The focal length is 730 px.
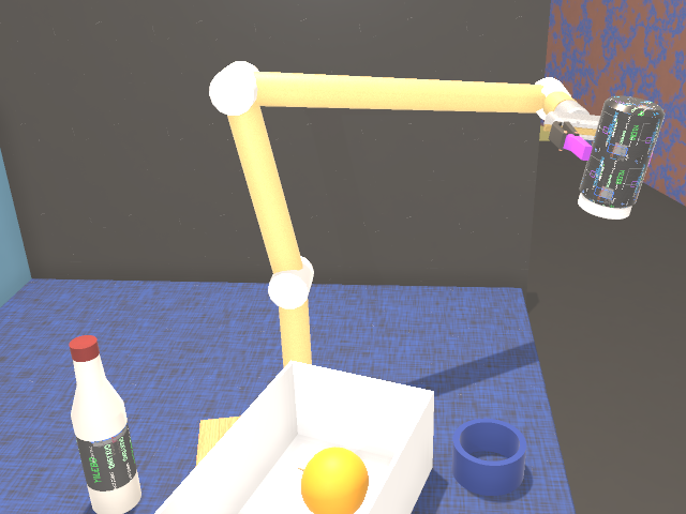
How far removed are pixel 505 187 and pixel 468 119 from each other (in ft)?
0.475

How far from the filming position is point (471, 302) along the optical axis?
1.357m

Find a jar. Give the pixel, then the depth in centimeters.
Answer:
(620, 156), 85.7 centimeters

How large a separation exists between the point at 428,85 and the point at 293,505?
579 mm

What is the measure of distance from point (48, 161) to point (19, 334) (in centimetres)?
33.0

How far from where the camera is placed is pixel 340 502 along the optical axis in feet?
2.613

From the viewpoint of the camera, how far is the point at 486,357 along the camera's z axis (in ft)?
3.903

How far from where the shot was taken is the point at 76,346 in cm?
82.4

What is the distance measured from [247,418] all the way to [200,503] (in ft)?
0.371

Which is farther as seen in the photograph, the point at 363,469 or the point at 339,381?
the point at 339,381

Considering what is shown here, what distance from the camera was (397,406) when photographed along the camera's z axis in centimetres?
93.1

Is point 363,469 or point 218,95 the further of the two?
point 218,95

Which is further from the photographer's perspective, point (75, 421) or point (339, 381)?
point (339, 381)

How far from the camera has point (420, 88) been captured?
0.993 meters

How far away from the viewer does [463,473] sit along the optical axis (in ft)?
3.000

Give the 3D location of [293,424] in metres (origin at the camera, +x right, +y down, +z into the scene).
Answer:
(-0.068, 0.230, 1.004)

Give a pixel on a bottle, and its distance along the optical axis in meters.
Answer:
[102, 434], 0.852 meters

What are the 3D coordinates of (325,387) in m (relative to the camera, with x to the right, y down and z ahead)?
(-0.023, 0.172, 0.967)

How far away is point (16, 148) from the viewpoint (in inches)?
54.82
